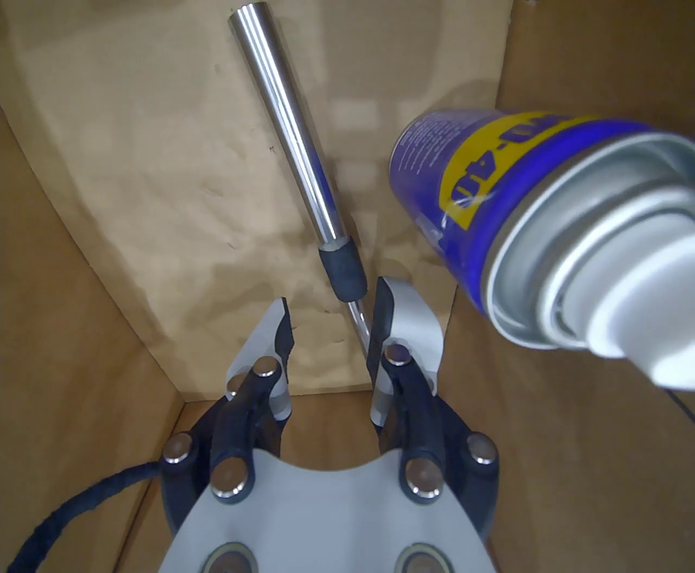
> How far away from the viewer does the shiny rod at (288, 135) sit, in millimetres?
100
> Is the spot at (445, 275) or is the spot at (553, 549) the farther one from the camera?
spot at (445, 275)
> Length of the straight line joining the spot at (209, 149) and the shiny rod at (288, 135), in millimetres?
40
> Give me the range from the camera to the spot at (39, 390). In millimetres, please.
116
